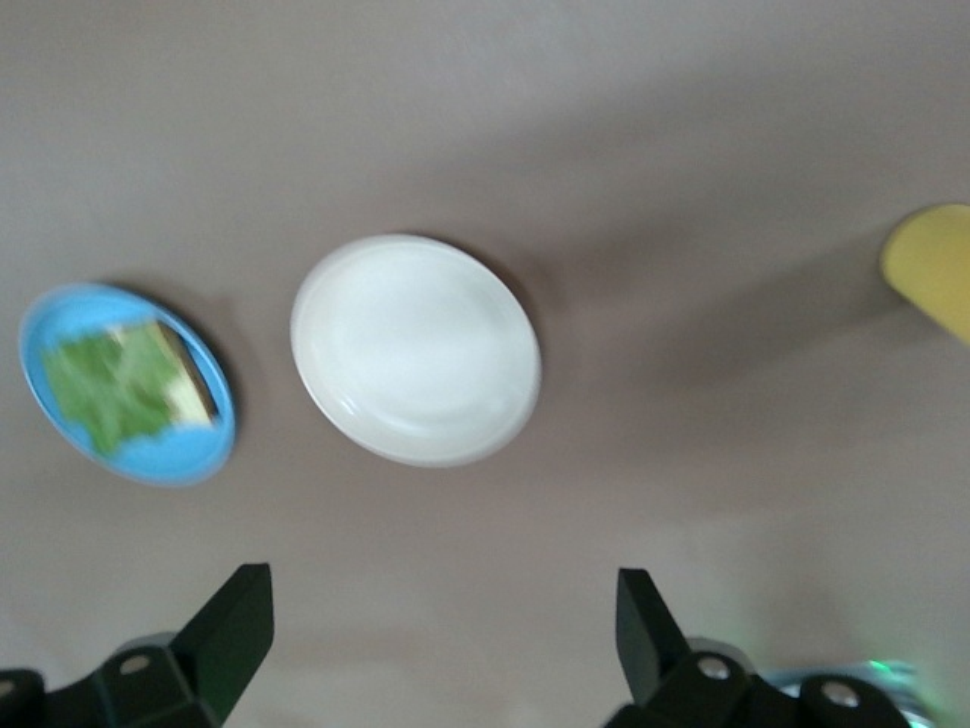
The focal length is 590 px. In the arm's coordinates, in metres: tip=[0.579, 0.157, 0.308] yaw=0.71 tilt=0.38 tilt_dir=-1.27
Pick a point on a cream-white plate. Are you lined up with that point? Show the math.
Cream-white plate: at (416, 348)
Spot straight below the gripper: (535, 261)
Error right in the picture ≈ -0.096 m
Error up in the picture ≈ -0.076 m
Picture right, in the arm's axes = (cos(yaw), sin(yaw)) = (cos(0.71), sin(0.71)) = (0.758, 0.652)
Picture up, in the arm's axes = (-sin(yaw), cos(yaw)) = (-0.652, 0.758)
Move = error right × picture right + error up × picture up = -0.096 × (0.758, 0.652) + (-0.076) × (-0.652, 0.758) = (-0.023, -0.120) m
New position = tip + move = (0.579, 0.157) + (-0.023, -0.120) = (0.556, 0.037) m
Length of the move = √((-0.023)² + (-0.120)²) = 0.122 m
Lined up (within 0.02 m)? 0.122 ≥ 0.02, so no
